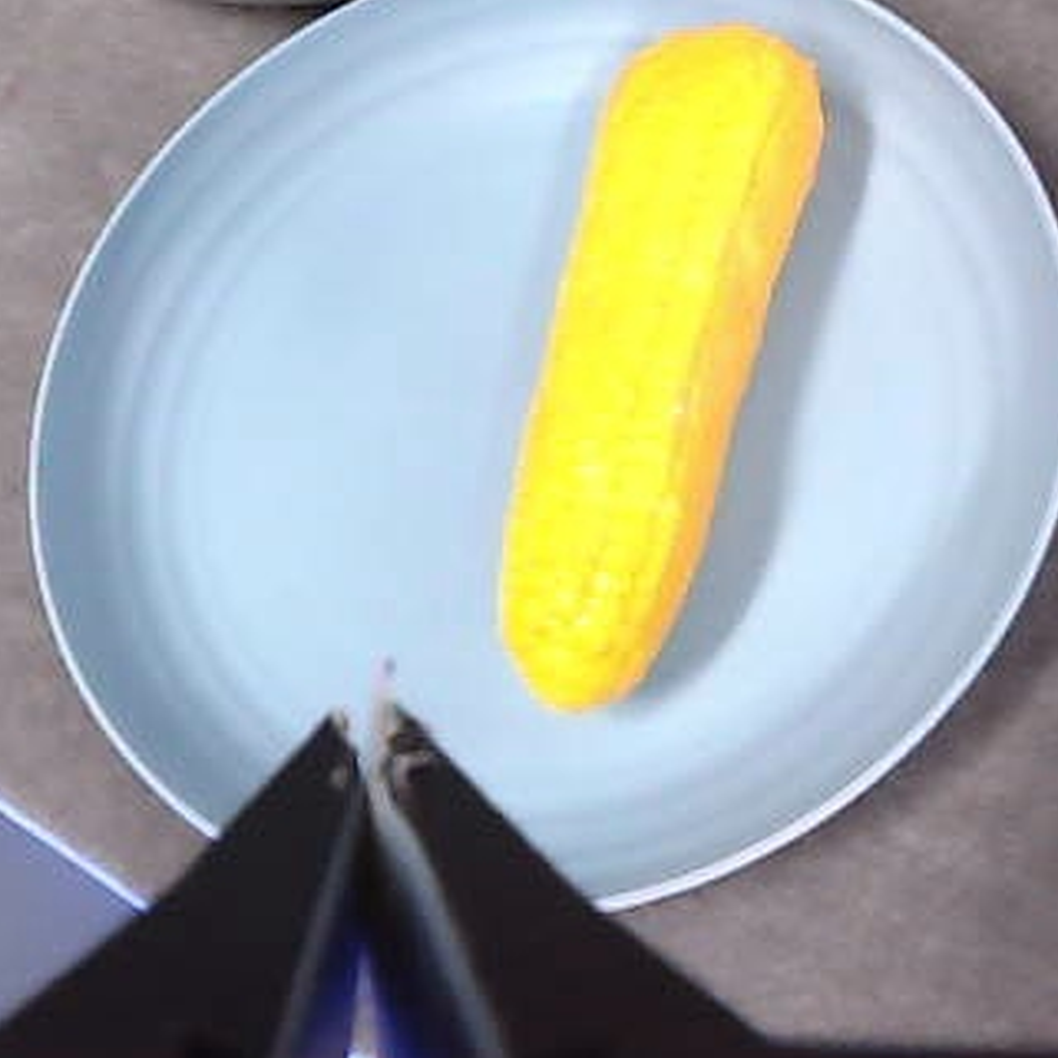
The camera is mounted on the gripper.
the corn at pixel (662, 355) to the light-blue plate at pixel (243, 405) straight line: 10 centimeters
more distant of the light-blue plate / the corn: the light-blue plate
grip width for the corn: 4 centimeters
the corn longest dimension: 13 centimeters
